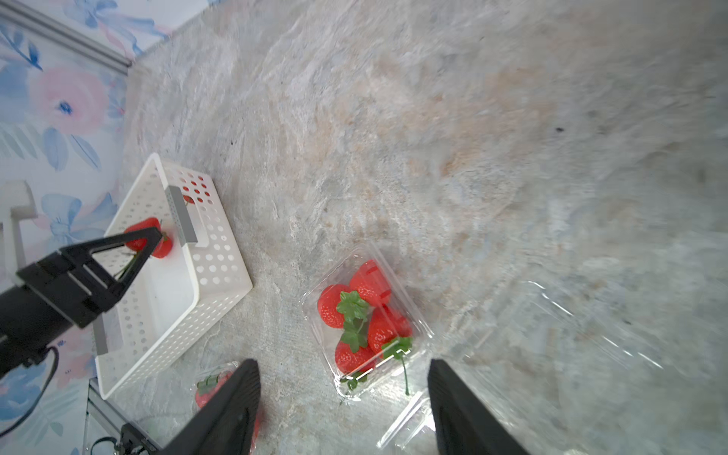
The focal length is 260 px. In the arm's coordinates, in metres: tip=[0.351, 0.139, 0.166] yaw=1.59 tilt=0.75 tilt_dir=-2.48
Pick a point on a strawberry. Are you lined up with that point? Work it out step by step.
Strawberry: pixel (370, 283)
Where the gripper would land if lowered straight down: (434, 306)
Offset right in the image ≈ -0.046 m
Offset up in the image ≈ 0.020 m
Image right, in the arm's axes = (cos(yaw), sin(yaw)) = (cos(1.59), sin(1.59)) = (-0.019, 1.000)
Image up, in the arm's axes = (-sin(yaw), cos(yaw)) = (-1.000, -0.019)
Move = offset right × image right + offset up × image up = -0.046 × (-0.019, 1.000) + 0.020 × (-1.000, -0.019) = (-0.019, -0.046) m
Target = tip + move = (0.351, 0.139) + (-0.019, -0.046) = (0.332, 0.093) m
Length of the move = √((-0.019)² + (-0.046)²) = 0.050 m
Lined up (within 0.02 m)? 0.050 ≥ 0.02, so no
